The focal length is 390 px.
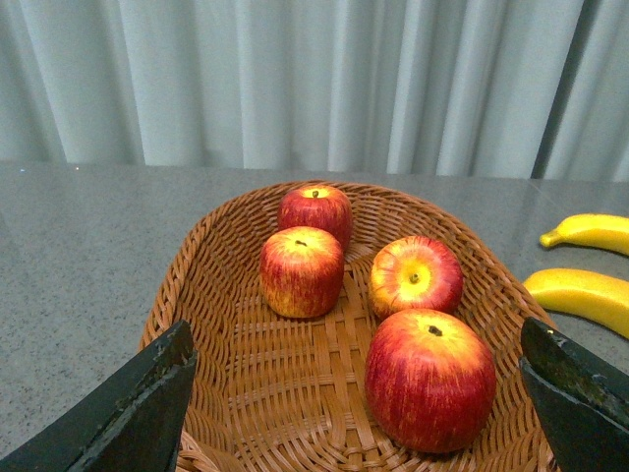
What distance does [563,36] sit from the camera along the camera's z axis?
55.0 centimetres

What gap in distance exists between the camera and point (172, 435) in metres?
0.086

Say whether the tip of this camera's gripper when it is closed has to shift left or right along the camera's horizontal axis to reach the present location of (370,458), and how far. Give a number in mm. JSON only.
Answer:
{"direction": "right", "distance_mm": 21}

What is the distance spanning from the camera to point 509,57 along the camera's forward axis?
0.586 meters

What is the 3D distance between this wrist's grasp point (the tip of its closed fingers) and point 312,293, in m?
0.188

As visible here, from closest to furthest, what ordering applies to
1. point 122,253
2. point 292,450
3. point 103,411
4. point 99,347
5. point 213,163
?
point 103,411 < point 292,450 < point 99,347 < point 122,253 < point 213,163

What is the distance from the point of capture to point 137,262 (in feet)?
1.325

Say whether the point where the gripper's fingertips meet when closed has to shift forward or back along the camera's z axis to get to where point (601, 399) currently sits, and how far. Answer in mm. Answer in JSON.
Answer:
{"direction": "back", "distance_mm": 29}

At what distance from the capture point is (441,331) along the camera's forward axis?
0.680ft

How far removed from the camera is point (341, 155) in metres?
0.655

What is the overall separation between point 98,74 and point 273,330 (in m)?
0.560

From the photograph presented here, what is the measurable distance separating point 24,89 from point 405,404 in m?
0.764

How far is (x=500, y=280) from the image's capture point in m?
0.274

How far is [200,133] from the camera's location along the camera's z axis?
665 millimetres

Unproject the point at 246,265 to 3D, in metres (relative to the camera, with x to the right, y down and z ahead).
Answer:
(-0.064, 0.023, 0.371)

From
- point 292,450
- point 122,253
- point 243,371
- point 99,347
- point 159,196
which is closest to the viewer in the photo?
point 292,450

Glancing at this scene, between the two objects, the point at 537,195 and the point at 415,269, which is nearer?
the point at 415,269

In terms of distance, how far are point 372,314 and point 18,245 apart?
39.4 cm

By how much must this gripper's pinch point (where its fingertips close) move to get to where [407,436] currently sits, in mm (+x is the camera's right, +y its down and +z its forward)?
(39, 78, 98)

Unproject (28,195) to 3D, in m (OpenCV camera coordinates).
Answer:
(-0.404, -0.066, 0.551)

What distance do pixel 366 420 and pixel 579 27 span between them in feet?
2.102

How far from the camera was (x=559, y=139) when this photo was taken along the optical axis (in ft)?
2.073

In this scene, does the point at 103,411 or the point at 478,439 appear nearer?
the point at 103,411

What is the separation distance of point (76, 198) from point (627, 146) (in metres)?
0.861

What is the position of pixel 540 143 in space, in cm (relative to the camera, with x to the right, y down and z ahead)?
(36.5, -15.9, 62.9)

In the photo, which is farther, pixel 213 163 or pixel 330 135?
pixel 213 163

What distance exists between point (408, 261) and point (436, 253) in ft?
0.067
